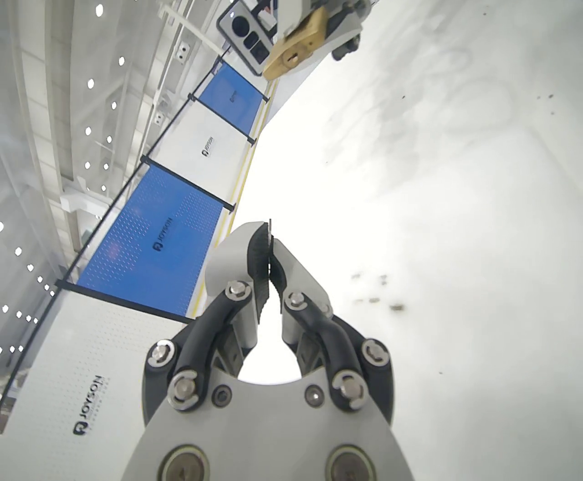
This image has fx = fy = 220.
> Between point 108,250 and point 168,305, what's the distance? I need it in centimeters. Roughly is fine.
About 70 centimeters
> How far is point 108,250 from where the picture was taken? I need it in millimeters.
About 1813 millimeters
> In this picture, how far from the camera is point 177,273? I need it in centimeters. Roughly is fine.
About 213 centimeters
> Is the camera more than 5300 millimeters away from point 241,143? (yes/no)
No
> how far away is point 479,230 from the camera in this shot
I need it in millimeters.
About 136 millimeters
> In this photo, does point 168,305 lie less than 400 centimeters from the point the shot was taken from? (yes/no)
Yes
